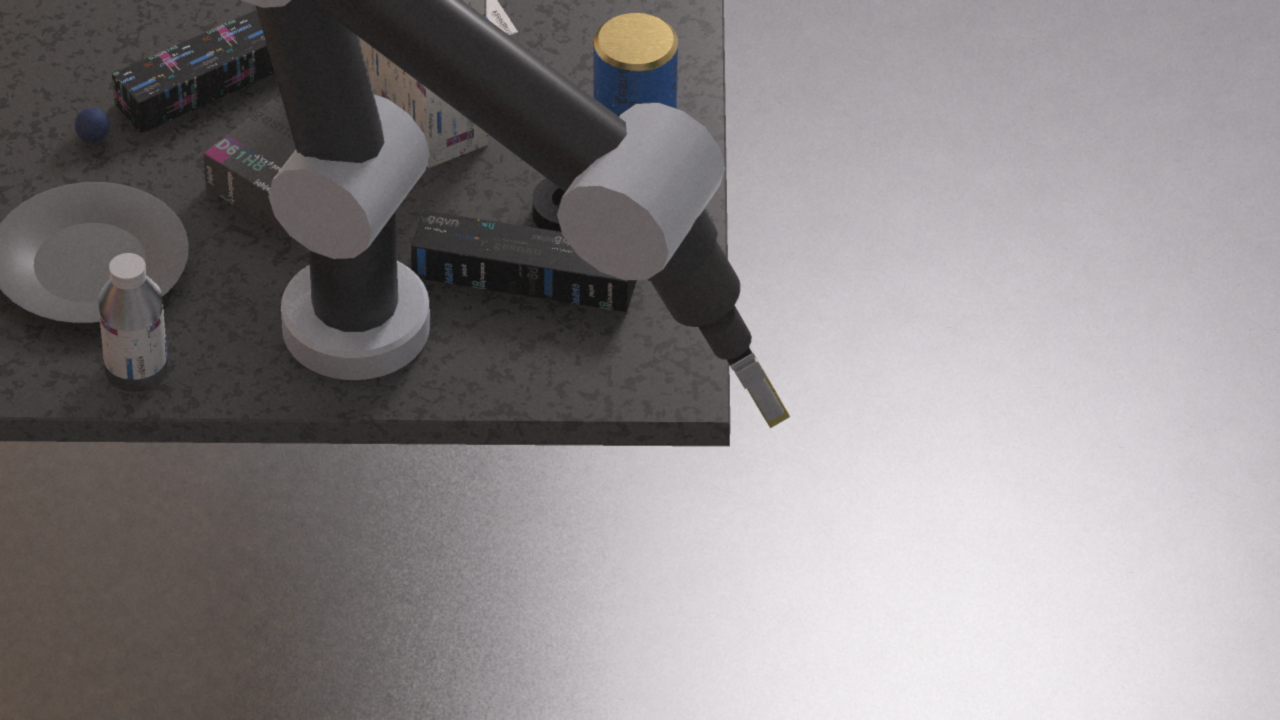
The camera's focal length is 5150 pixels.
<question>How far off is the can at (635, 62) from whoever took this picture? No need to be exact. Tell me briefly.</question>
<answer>Approximately 15 feet.</answer>
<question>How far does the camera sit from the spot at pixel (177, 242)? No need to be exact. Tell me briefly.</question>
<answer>About 15 feet.</answer>
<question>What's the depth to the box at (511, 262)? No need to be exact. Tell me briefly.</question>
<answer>About 14 feet from the camera.</answer>
